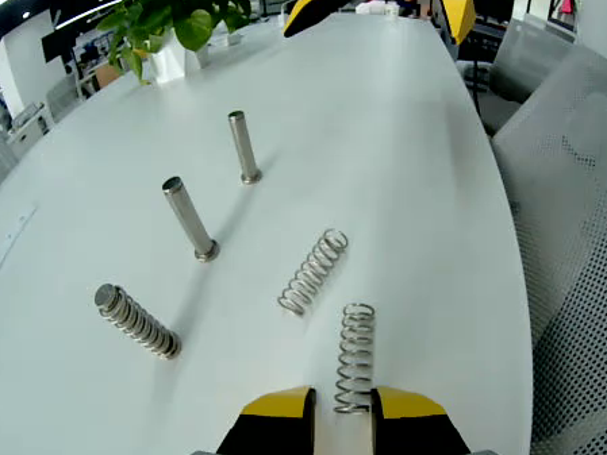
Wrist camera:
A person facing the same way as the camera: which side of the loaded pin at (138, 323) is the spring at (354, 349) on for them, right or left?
right

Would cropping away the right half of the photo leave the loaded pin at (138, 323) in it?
yes

